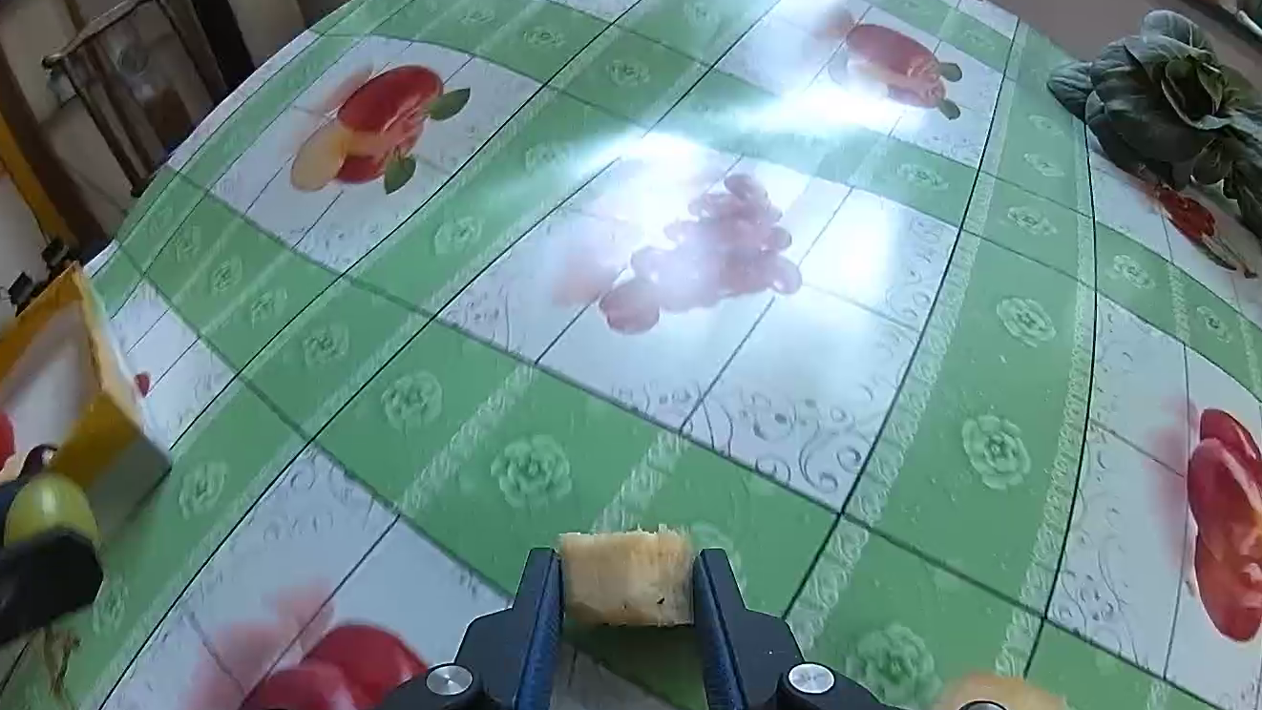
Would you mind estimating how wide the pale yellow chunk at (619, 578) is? 1.0 in
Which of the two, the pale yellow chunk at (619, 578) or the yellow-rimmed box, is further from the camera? The yellow-rimmed box
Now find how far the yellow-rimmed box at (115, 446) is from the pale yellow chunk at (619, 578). 6.9 in
